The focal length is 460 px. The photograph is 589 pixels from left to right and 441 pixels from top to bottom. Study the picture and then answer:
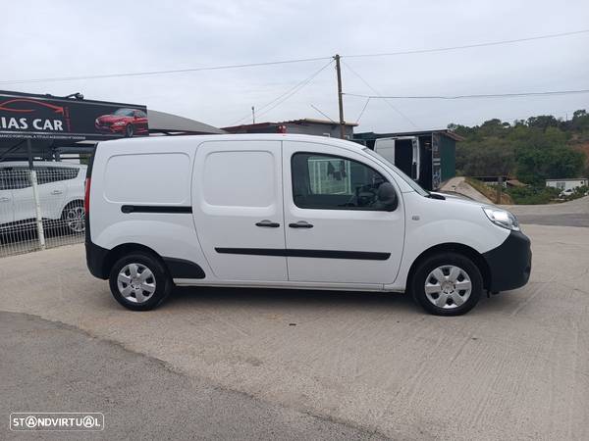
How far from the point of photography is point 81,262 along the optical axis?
25.3ft

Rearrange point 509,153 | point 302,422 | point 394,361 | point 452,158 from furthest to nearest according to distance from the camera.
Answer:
point 509,153 > point 452,158 > point 394,361 > point 302,422

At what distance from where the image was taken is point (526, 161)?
5794 cm

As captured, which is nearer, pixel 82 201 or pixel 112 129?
pixel 82 201

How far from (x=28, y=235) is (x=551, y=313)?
8939 mm

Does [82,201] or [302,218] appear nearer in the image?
[302,218]

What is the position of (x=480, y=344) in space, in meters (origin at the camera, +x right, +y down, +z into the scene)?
(1.59, 1.06, 3.94)

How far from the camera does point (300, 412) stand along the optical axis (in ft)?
9.77

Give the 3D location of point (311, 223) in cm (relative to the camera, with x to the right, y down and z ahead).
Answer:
(17, 3, 461)

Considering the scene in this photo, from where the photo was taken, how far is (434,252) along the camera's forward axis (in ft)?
15.0

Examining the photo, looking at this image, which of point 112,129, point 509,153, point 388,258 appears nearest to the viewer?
point 388,258

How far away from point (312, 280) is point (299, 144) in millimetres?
1406

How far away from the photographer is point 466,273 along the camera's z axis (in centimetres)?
449

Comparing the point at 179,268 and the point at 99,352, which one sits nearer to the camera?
the point at 99,352

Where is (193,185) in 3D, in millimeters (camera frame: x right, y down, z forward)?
(-1044, -362, 4789)

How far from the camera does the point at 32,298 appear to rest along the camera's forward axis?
18.7ft

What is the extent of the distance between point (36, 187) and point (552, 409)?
355 inches

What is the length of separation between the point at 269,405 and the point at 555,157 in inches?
2497

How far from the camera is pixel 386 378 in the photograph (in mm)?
3383

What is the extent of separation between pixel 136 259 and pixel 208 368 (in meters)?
1.86

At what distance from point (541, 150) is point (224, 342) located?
62.9 metres

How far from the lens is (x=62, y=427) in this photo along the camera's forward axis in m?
2.89

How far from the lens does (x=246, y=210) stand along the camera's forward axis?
472cm
